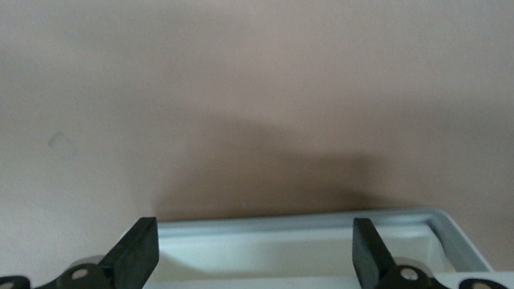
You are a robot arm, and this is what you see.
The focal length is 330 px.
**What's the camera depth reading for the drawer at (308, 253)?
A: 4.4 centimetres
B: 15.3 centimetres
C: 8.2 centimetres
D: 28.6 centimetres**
D

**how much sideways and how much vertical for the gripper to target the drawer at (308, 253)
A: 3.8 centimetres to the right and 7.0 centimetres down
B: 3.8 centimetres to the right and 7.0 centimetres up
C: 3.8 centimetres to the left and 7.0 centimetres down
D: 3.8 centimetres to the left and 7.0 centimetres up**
A

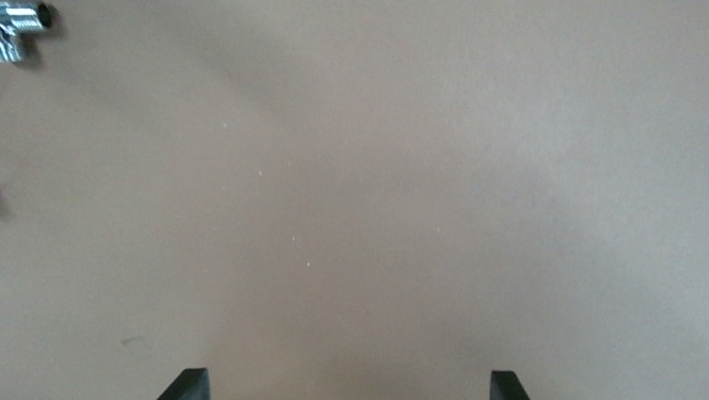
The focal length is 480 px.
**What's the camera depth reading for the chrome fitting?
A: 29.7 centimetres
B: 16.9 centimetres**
A

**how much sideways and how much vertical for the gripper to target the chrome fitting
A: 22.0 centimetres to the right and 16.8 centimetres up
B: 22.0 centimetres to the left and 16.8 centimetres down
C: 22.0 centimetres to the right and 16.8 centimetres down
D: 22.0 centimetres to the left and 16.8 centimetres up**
D

